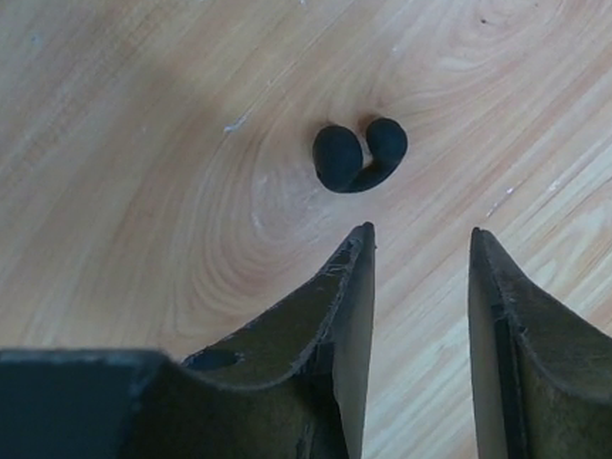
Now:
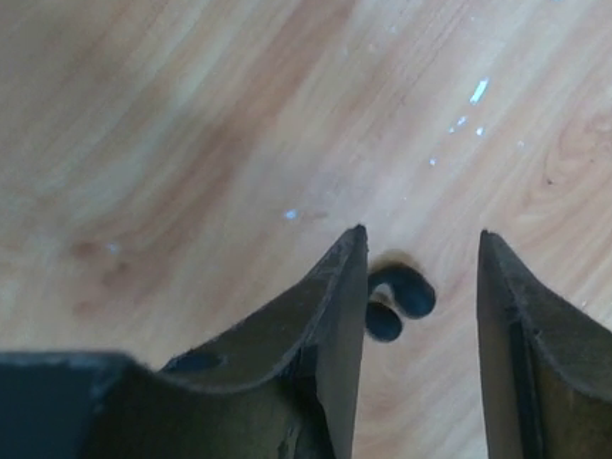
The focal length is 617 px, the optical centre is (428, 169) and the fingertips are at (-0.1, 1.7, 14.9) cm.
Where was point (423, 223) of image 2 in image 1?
[319, 45]
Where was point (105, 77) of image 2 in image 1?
out of view
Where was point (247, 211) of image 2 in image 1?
out of view
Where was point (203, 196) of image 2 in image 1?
out of view
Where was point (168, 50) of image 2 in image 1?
out of view
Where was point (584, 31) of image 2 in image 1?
out of view
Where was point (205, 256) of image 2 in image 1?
[29, 19]
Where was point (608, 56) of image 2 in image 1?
out of view
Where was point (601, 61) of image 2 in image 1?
out of view
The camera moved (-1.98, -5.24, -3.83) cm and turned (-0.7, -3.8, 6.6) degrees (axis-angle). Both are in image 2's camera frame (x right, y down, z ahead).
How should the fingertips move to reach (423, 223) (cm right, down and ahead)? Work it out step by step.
Same point in image 1: (319, 45)
Lens distortion: small
Without the rotation = (319, 45) rotated by (0.7, 3.8, -6.6) degrees = (347, 49)
Parallax in y = 49 - 223 = -174 px
Pixels from centre = 49 - 169 = -120 px
Depth = (focal length * move down - pixels from centre * move ahead) / parallax = (617 * (-5.24) - (-120) * (-3.83)) / (-174) = (-3233.08 - 459.6) / (-174) = -3692.68 / (-174) = 21.2 cm
Right of the camera = (x - centre x) * depth / focal length = (423 - 428) * 21.2 / 617 = -0.2 cm
Down from the camera = (y - centre y) * depth / focal length = (223 - 169) * 21.2 / 617 = 1.9 cm
Offset = (right, down, depth) - fingertips = (-0.2, 1.9, 21.2) - (-0.1, 1.7, 14.9) = (-0.1, 0.2, 6.3) cm
Would the fingertips close on that exact spot? no
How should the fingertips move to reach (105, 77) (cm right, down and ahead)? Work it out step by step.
Same point in image 1: out of view, so can't triangulate
Depth ≈ 16.1 cm
Right of the camera = (x - centre x) * depth / focal length = (105 - 428) * 16.1 / 617 = -8.4 cm
Down from the camera = (y - centre y) * depth / focal length = (77 - 169) * 16.1 / 617 = -2.4 cm
Offset = (right, down, depth) - fingertips = (-8.4, -2.4, 16.1) - (-0.1, 1.7, 14.9) = (-8.3, -4.1, 1.2) cm
Would the fingertips close on that exact spot? no
